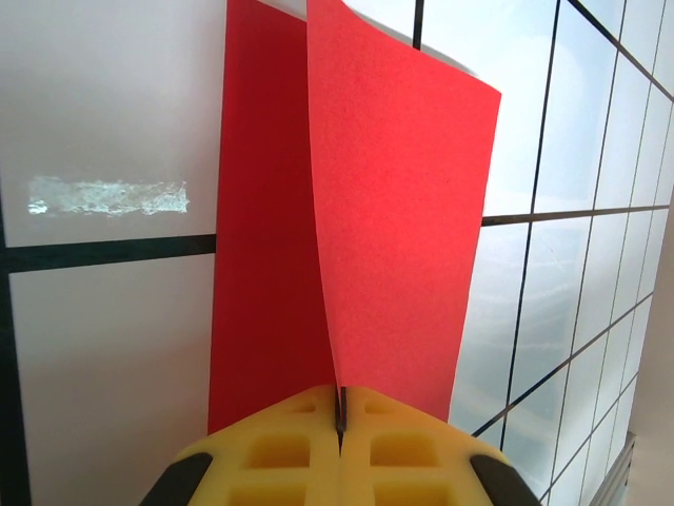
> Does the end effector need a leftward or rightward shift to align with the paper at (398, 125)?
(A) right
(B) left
(A) right
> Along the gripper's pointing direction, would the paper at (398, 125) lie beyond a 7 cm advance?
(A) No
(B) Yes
(A) No
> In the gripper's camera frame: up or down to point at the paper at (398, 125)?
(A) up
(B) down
(A) up
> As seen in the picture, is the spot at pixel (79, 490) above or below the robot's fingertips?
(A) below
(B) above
(A) below
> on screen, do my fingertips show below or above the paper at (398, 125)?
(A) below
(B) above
(A) below
